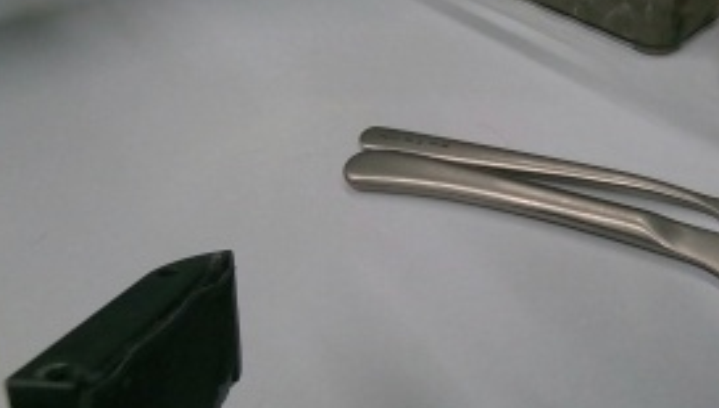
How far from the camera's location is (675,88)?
202 millimetres

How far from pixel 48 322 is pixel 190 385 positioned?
0.154 metres

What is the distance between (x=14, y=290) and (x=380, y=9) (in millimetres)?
201

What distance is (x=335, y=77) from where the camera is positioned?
0.261 m

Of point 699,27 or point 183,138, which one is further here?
point 183,138

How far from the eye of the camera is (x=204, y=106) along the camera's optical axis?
271 mm

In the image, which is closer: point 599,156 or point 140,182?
point 599,156

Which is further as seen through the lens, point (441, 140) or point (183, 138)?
point (183, 138)

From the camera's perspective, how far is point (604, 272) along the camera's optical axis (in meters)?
0.158

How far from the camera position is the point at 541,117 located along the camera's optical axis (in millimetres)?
210

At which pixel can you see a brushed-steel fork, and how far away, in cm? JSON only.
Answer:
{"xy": [617, 185], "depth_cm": 17.7}

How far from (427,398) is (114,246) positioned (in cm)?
13.4

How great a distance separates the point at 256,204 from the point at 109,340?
0.153 metres

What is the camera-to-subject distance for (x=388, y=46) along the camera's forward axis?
0.884 feet

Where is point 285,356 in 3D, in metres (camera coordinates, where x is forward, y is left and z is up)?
(0.168, 0.021, -0.044)

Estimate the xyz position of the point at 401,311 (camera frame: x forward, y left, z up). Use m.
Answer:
(0.168, -0.013, -0.032)

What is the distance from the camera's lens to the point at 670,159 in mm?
180

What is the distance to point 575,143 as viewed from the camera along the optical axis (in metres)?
0.197
